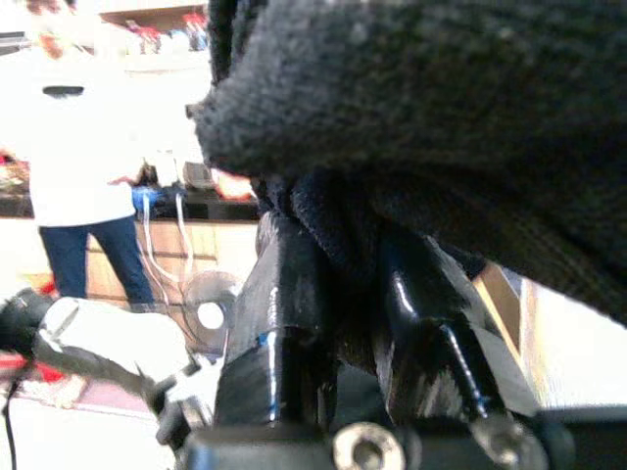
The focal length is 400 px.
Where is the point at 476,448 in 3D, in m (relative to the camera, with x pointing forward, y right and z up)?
(0.055, 0.023, -0.031)

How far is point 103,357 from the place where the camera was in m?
0.339

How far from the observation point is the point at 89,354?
34.1 cm

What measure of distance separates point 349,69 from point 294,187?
20 mm

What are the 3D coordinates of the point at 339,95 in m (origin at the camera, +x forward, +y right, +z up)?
(0.061, 0.004, 0.021)

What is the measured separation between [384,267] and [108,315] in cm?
36.8

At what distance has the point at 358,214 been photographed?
0.205ft

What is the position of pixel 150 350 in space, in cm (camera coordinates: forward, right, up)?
(34.6, -14.3, -10.6)

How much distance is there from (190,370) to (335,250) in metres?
0.320

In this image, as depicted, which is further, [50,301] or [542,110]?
[50,301]

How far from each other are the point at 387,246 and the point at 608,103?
0.036 metres

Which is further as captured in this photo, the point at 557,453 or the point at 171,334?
the point at 171,334

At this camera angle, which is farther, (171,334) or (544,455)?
(171,334)

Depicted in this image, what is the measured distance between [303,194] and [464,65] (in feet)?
0.096

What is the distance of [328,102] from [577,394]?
0.271 metres

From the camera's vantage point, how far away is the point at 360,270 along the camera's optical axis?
65 millimetres

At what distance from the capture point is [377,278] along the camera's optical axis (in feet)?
0.213

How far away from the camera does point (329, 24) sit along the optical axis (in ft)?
0.188

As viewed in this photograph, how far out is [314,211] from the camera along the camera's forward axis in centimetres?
6.2

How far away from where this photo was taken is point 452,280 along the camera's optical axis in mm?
62

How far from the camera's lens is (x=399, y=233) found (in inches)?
2.59
